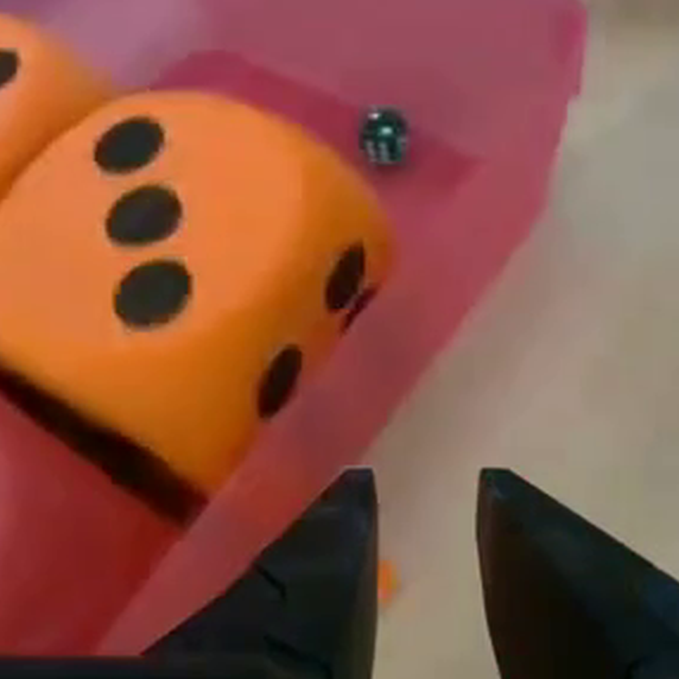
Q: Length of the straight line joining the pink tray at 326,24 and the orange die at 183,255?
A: 136 millimeters
